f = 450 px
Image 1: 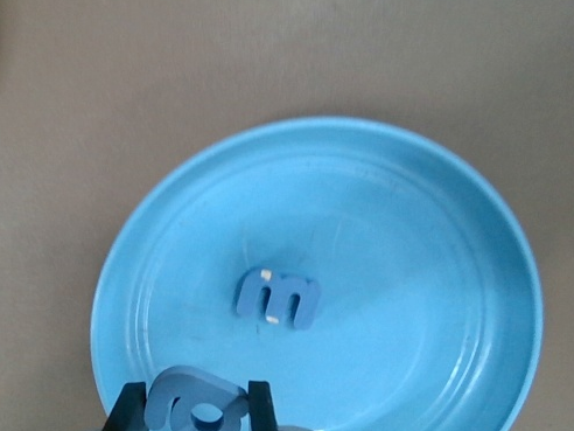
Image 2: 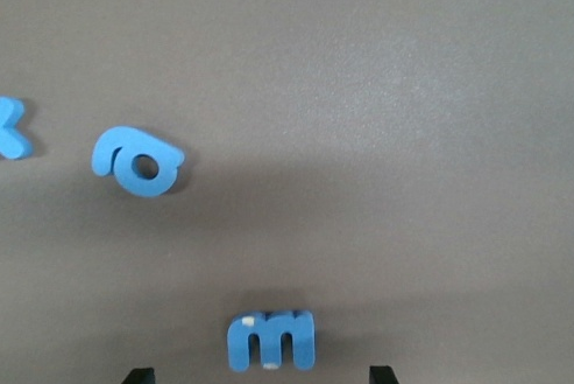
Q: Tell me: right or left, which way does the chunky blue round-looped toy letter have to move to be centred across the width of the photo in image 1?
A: right
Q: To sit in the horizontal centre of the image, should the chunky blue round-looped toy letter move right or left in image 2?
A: right
